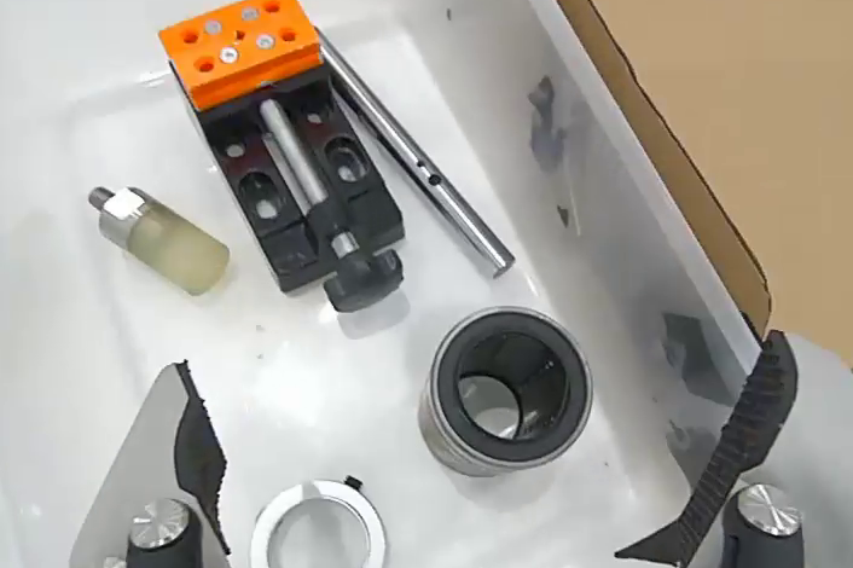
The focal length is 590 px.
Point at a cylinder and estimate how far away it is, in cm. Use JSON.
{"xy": [509, 387], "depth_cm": 24.3}
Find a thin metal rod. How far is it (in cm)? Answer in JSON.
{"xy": [392, 134], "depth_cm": 27.0}
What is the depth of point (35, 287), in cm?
24.2
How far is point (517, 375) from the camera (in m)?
0.232
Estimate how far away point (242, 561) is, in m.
0.224
